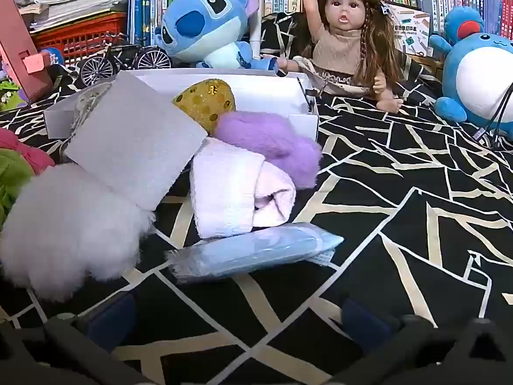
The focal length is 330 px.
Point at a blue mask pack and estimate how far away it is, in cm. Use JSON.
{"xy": [253, 249], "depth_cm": 16.0}
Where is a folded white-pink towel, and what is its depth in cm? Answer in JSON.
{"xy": [241, 190], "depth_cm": 17.0}
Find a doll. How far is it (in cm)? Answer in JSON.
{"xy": [349, 38], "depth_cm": 45.1}
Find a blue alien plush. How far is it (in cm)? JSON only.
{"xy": [202, 25], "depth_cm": 42.8}
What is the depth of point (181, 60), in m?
0.499
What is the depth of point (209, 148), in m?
0.183
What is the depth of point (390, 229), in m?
0.208
